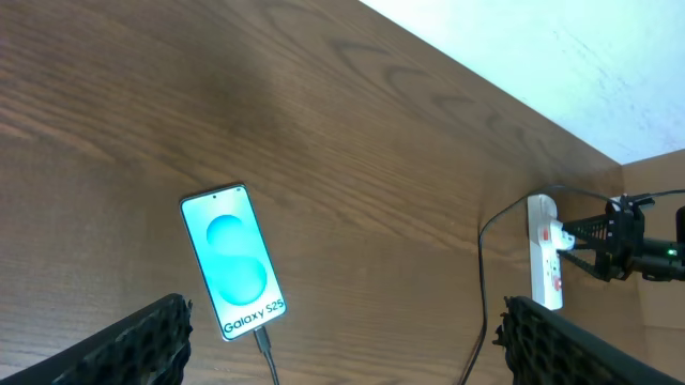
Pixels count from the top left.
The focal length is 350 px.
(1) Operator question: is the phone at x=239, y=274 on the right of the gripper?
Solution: no
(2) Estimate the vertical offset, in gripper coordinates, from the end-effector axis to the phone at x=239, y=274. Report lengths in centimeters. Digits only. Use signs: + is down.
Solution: 15.8
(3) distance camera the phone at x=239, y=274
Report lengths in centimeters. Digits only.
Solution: 35.4
